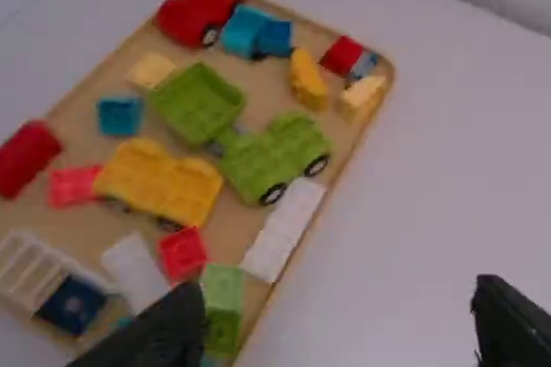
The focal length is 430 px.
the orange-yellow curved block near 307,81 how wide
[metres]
0.031 metres

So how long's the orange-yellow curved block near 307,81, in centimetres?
6.6 centimetres

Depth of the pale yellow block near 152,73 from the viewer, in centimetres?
41.6 centimetres

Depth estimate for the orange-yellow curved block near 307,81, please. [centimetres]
41.7 centimetres

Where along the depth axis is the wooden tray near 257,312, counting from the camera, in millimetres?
334 millimetres

